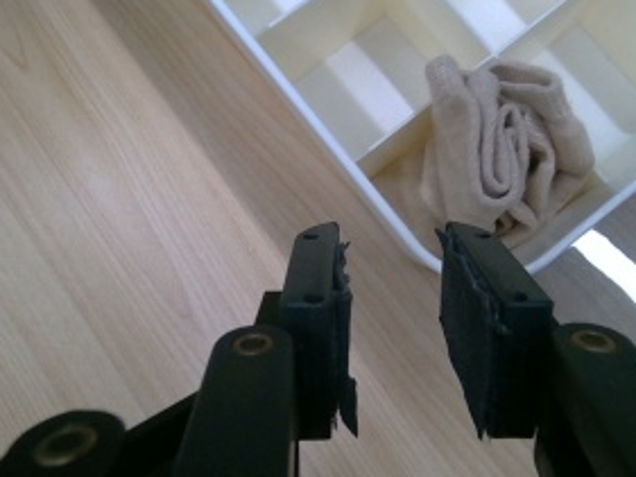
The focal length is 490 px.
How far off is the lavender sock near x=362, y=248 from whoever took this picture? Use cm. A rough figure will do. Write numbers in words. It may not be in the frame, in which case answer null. null
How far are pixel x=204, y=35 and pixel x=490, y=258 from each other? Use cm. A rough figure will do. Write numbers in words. Nineteen centimetres.
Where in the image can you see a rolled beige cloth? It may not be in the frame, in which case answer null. x=508, y=148
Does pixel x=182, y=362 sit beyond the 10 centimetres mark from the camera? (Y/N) Y.
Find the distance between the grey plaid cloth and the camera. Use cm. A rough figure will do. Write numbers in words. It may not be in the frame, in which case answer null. null
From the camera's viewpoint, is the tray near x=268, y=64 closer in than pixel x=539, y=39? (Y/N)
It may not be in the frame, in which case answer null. Y.
